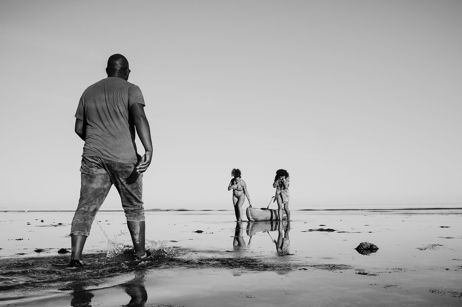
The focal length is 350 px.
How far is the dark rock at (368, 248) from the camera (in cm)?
560.2
